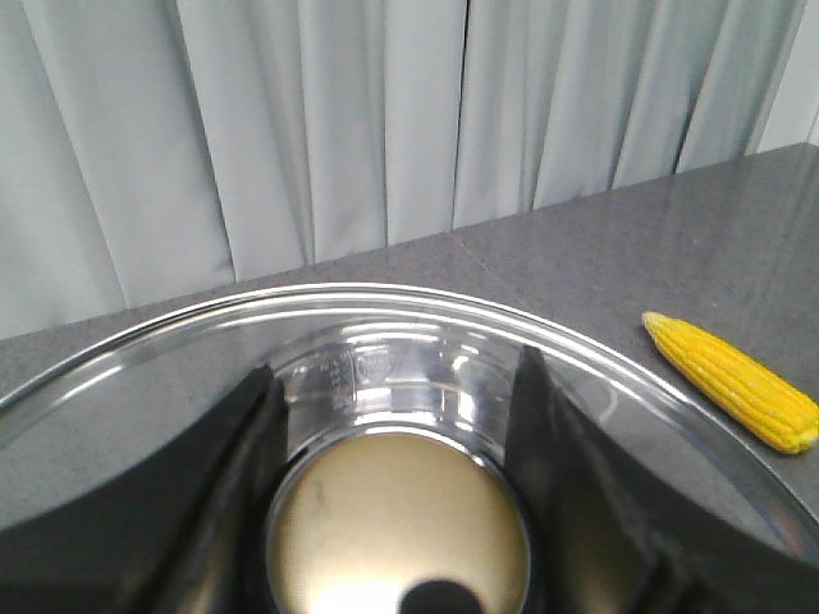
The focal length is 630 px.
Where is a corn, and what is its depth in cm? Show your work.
Position in the image: (781, 415)
Endpoints: (712, 400), (745, 354)
Span in pixels = √((745 - 712)² + (400 - 354)²) = 57 px
True span ≈ 4.9 cm
Distance from the camera = focal length × true span / span in pixels = 630 × 4.9 / 57 = 54.2 cm
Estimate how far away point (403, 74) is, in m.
0.671
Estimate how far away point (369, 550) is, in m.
0.092
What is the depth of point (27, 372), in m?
0.595
